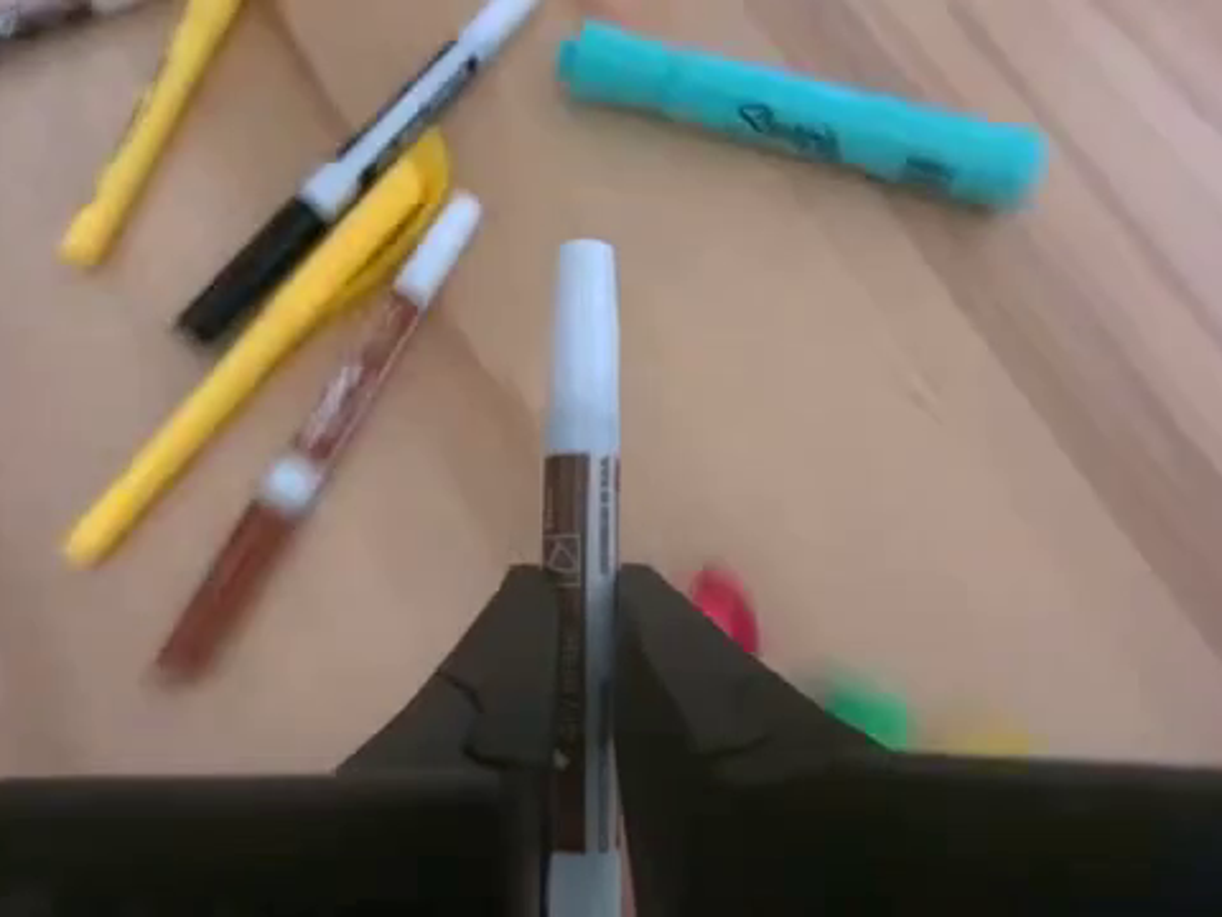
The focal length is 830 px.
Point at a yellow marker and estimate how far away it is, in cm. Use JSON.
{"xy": [365, 245], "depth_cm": 20.5}
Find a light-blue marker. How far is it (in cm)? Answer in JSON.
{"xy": [925, 149], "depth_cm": 20.2}
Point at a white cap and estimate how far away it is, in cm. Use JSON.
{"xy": [581, 431], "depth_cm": 10.8}
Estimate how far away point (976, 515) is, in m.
0.195
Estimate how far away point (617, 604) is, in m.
0.094
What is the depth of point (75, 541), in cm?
19.6
